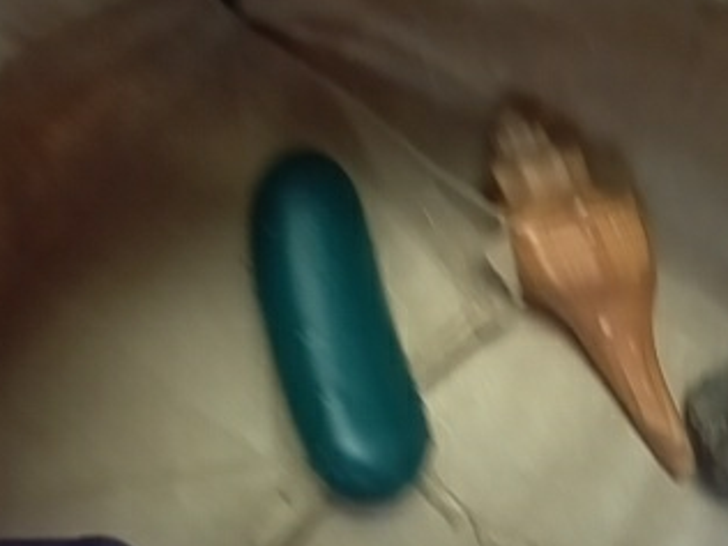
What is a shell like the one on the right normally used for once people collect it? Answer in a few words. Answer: Decoration or display
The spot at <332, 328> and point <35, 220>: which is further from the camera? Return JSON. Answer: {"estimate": "point <35, 220>"}
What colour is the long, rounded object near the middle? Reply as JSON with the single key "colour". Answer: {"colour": "teal"}
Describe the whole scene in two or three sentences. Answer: A smooth, rounded, elongated teal object and a shiny orange-brown seashell lie on a pale, creased surface. Part of a grey object shows at the right edge, and the upper part of the view is darker and brownish. The picture is rather blurry.
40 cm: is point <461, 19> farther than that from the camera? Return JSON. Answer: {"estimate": false}
